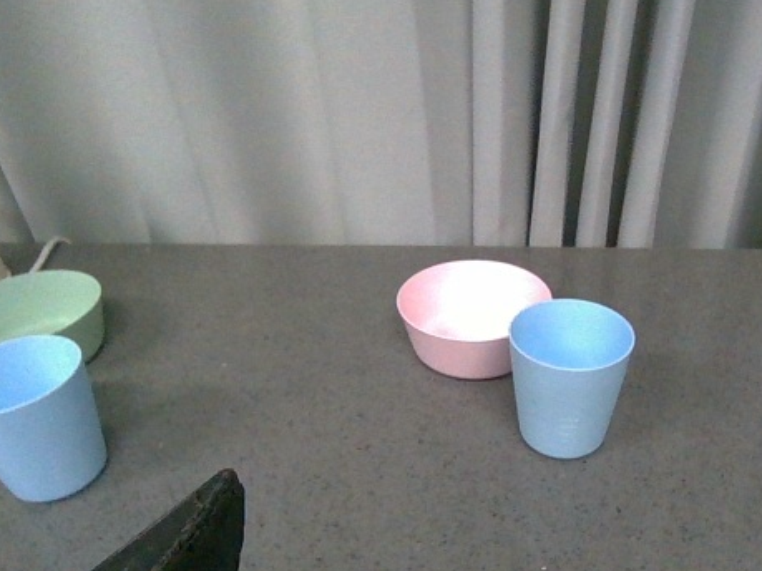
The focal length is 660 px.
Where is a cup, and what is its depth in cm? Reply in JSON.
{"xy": [571, 346], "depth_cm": 44.0}
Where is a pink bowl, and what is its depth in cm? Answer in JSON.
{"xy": [457, 307], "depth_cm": 56.1}
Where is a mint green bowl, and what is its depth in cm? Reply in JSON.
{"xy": [45, 302], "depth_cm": 56.7}
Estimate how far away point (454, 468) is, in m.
0.418
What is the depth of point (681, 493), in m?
0.399
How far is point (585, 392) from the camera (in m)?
0.383
